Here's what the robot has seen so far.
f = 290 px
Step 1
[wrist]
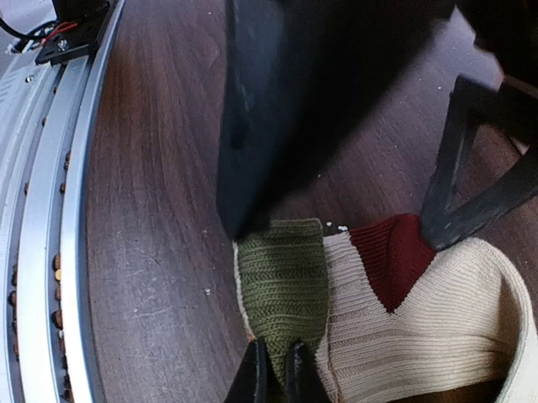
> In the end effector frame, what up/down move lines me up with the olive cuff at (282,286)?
Up: 24 millimetres
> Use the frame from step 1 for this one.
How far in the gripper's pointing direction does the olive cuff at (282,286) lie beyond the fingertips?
10 millimetres
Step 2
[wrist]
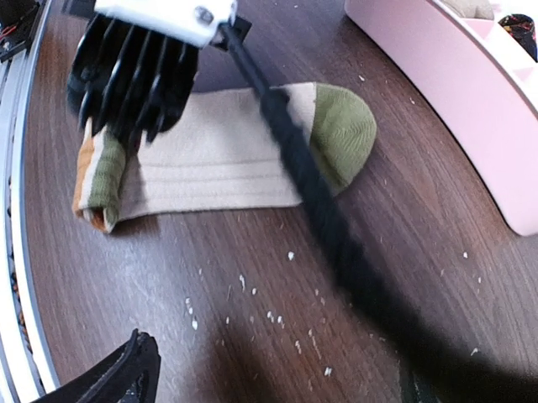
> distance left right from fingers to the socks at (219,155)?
Left: 35 millimetres
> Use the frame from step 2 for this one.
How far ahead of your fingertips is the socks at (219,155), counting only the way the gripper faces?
107 millimetres
